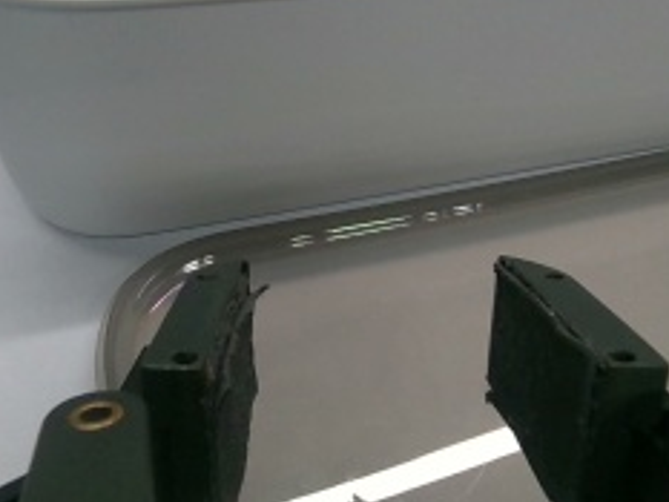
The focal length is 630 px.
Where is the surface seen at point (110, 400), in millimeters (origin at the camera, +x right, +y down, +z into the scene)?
(-25, 17, 69)

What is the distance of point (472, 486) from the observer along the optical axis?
14.5 centimetres

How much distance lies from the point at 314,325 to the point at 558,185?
0.103 meters

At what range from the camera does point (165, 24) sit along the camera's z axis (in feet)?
0.408

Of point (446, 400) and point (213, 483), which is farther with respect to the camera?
point (446, 400)

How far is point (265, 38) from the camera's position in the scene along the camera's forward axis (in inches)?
5.35

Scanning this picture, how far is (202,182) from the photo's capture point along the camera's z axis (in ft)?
0.543

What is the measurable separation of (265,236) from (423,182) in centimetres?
5.4

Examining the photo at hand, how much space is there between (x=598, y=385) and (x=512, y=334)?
0.075 feet

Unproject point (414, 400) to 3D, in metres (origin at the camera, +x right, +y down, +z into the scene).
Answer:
(0.020, 0.038, 0.158)

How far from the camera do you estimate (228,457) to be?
0.257 ft

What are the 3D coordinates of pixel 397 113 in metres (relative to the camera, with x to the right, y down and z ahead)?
(0.017, -0.037, 0.170)

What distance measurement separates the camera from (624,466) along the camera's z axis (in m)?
0.074

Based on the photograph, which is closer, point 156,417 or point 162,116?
point 156,417

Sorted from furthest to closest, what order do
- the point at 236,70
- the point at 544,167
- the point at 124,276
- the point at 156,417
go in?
1. the point at 544,167
2. the point at 124,276
3. the point at 236,70
4. the point at 156,417

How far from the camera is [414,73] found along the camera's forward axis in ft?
0.525

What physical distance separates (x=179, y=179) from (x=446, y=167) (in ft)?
0.274

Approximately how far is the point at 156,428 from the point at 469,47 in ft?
0.413

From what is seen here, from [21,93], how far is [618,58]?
0.521ft

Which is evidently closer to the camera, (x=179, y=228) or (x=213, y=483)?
(x=213, y=483)

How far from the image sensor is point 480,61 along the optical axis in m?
0.165

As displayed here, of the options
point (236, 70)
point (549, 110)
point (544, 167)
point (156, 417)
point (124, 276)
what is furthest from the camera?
point (544, 167)

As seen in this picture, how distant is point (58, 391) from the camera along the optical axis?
14.6cm
